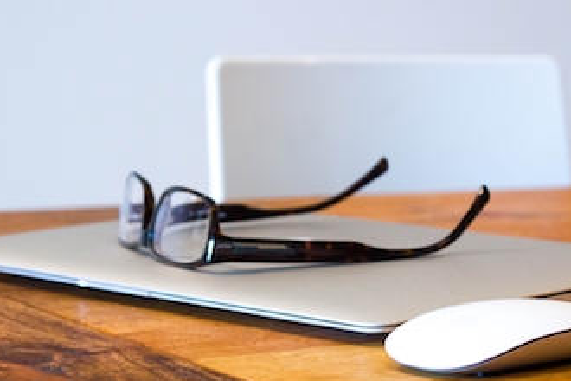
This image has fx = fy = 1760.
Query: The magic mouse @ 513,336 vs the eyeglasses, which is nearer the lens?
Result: the magic mouse
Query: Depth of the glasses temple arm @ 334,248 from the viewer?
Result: 83.1cm
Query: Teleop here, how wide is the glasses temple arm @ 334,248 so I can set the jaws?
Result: 0.8cm
